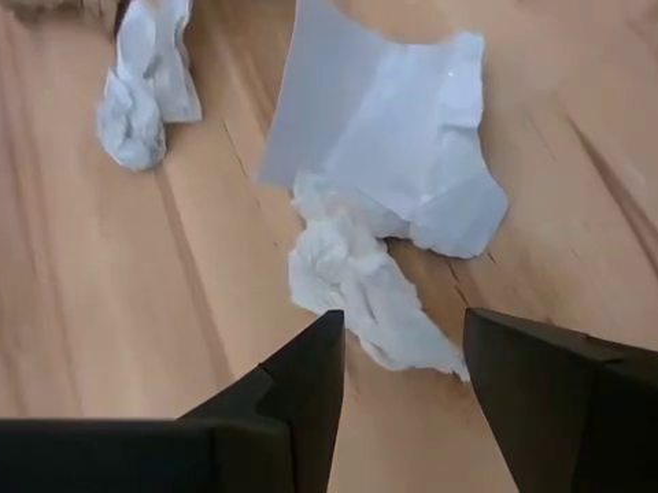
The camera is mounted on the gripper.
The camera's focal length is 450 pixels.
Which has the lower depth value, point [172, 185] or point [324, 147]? Point [324, 147].
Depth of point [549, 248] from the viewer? Approx. 0.141 m.
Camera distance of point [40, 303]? Approx. 0.220 m.
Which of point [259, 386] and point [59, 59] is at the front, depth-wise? Point [259, 386].
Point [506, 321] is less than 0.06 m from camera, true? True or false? False.
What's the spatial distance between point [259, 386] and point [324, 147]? Approx. 0.116 m.
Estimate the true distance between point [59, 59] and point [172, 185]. Approx. 0.102 m.
